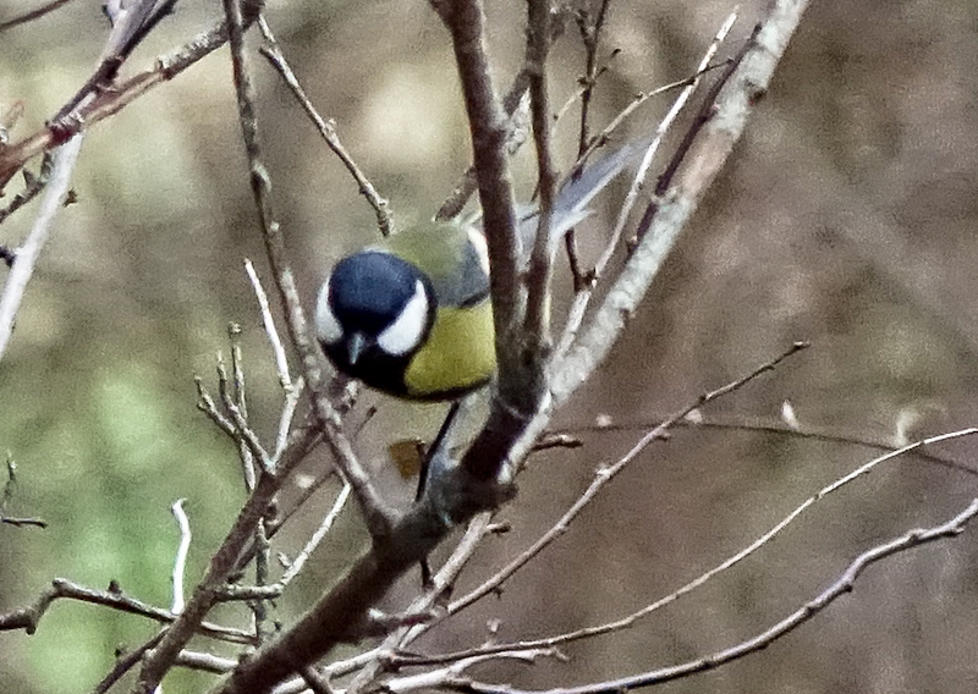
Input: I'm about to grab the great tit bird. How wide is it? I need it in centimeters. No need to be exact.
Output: 4
